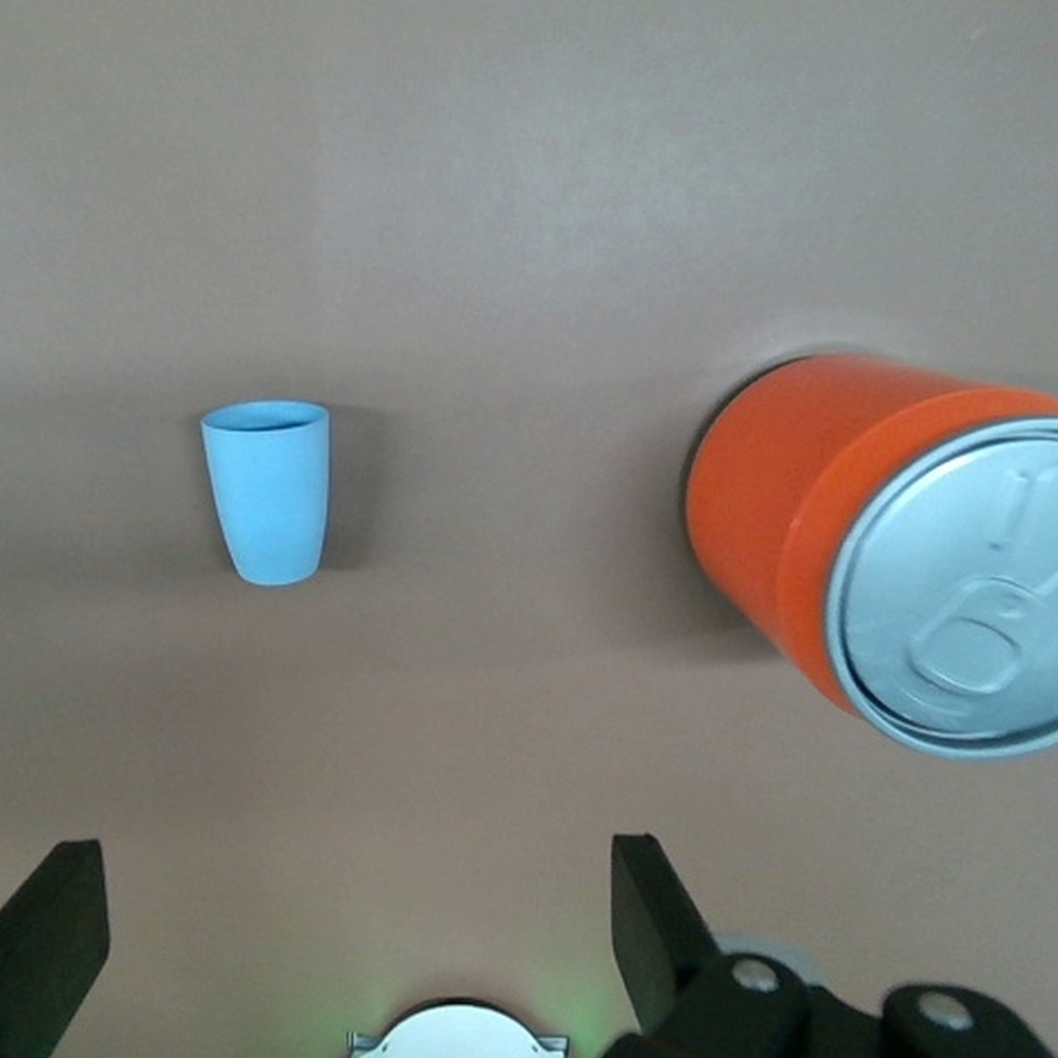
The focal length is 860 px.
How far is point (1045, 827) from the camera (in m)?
0.663
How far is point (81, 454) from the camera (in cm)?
58.5
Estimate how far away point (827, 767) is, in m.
0.651
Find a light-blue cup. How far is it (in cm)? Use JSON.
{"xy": [265, 445], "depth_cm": 51.3}
